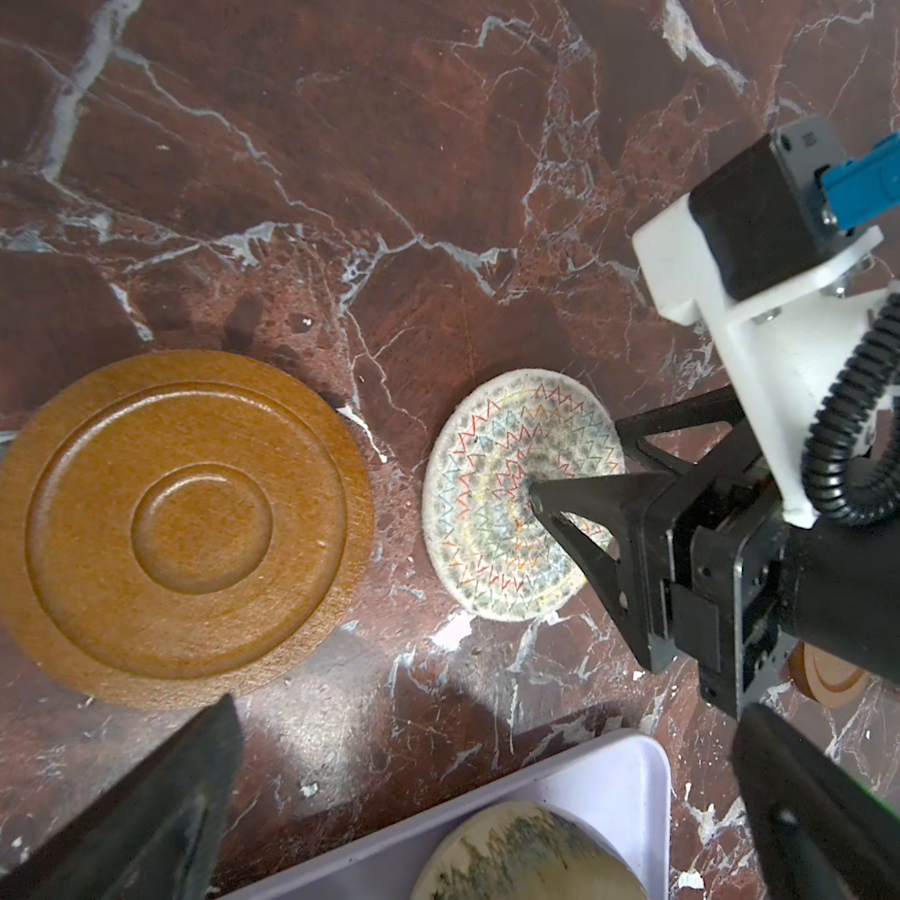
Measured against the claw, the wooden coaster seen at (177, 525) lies left.
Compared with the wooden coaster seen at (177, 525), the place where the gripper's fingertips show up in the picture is lower.
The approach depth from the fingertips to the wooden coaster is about 7.4 centimetres.
